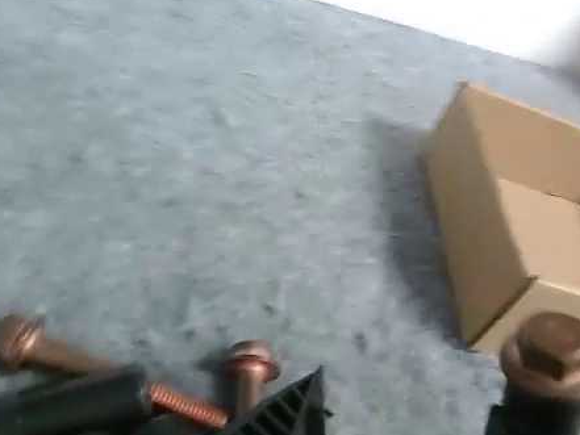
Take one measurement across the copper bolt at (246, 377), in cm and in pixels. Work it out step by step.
True size ≈ 1.7 cm
Edges: (228, 382), (279, 368)
Size in the image = √((279 − 228)² + (382 − 368)²) = 53 px
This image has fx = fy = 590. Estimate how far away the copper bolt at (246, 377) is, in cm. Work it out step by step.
Distance = focal length × true size / size in the image = 590 × 1.7 / 53 = 18.9 cm
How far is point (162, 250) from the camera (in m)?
0.219
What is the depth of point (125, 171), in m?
0.234
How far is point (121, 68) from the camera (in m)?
0.270
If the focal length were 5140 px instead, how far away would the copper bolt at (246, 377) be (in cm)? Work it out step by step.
Distance = focal length × true size / size in the image = 5140 × 1.7 / 53 = 164.9 cm
